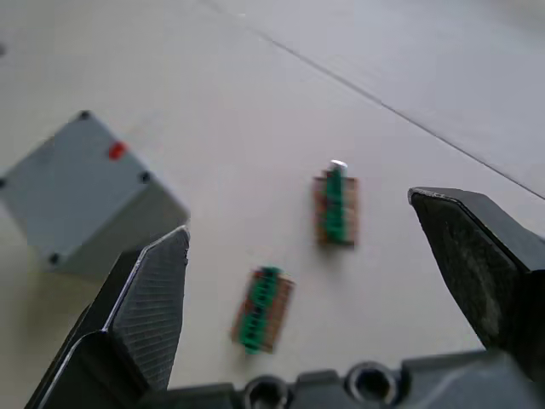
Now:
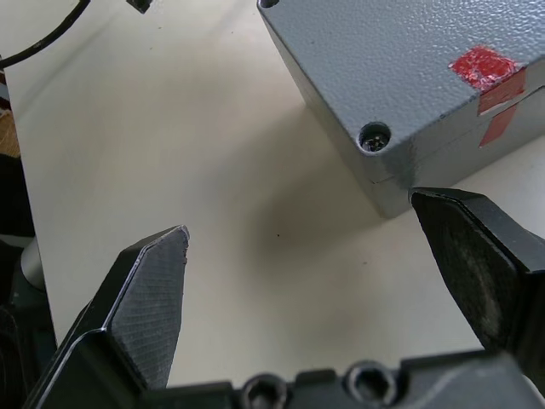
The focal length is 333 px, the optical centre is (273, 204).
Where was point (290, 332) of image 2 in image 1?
[60, 337]
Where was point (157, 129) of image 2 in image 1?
out of view
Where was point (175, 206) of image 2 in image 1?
out of view
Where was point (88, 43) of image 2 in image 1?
out of view
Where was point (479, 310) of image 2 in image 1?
on the gripper
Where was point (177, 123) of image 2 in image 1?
out of view
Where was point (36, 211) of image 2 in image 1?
out of view
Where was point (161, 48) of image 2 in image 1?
out of view
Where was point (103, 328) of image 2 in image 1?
on the gripper
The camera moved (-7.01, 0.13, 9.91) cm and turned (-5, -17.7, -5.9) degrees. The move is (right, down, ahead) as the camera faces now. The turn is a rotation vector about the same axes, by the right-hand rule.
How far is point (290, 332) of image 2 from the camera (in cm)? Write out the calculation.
Same point in image 1: (60, 337)
Lens distortion: small
Corrected for the turn = (60, 337) rotated by (5, 17.7, 5.9) degrees = (179, 275)
Shift in x = 179 - 290 = -111 px
Pixels from centre = 179 - 273 = -94 px
Depth = (focal length · move right - pixels from centre · move ahead) / shift = (333 · (-7.01) - (-94) · 9.91) / (-111) = (-2334.33 - (-931.54)) / (-111) = -1402.79 / (-111) = 12.6 cm
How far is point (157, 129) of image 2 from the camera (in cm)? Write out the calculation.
Same point in image 1: out of view, so can't triangulate
Depth ≈ 17.9 cm
